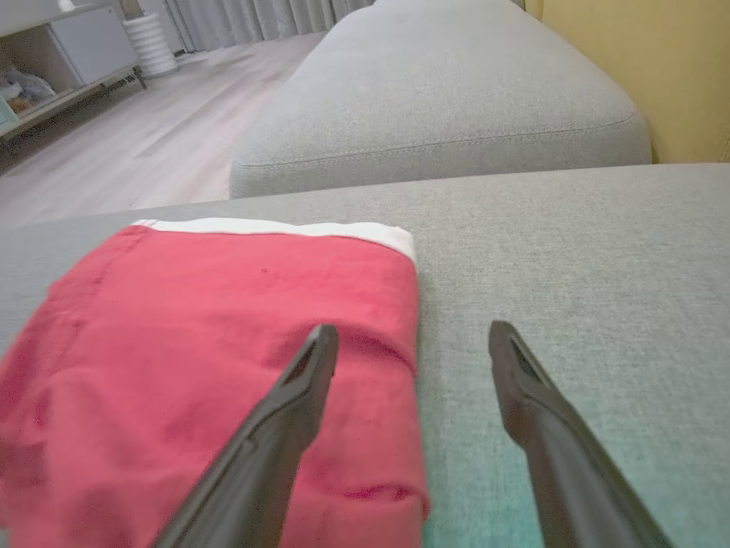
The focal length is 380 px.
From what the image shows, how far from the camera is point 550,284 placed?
0.591 feet

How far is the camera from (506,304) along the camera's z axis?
0.573 feet

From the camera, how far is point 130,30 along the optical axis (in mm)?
2726

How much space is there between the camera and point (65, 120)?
2468 mm

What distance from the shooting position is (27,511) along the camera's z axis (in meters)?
0.110

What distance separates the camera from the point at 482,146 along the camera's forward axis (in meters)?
0.441

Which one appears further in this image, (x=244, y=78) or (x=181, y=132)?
(x=244, y=78)

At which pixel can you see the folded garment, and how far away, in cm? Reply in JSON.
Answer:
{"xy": [223, 358], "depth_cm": 12.3}

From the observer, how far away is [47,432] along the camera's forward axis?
4.61 inches

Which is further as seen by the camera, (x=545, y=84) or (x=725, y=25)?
(x=545, y=84)

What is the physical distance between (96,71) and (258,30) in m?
1.447

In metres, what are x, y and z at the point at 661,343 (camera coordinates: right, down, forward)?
(0.126, 0.029, 0.143)

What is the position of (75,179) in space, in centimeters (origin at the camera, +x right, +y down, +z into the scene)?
(-115.3, -37.6, 163.2)

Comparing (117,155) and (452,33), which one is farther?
(117,155)

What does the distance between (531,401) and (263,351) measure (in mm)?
84

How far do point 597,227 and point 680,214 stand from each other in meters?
0.056

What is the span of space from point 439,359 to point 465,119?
1.252 feet

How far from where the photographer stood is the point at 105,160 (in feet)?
5.715
